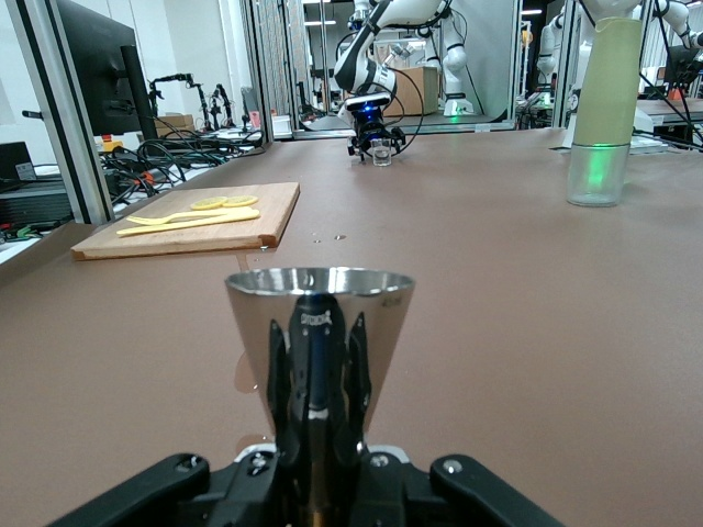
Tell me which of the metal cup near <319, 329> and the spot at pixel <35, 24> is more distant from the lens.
the spot at pixel <35, 24>

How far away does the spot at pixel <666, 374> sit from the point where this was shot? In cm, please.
24.8 centimeters

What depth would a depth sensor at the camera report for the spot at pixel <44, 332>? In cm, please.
33.6 centimeters

